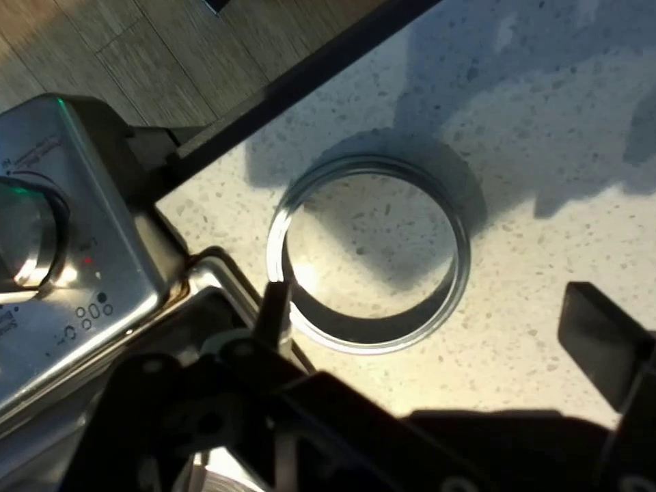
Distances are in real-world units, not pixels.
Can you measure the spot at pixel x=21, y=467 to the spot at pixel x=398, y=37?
about 236 millimeters
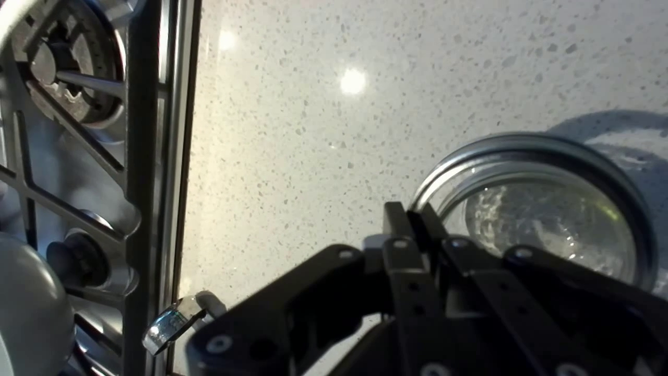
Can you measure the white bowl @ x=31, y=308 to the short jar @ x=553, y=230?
about 414 millimeters
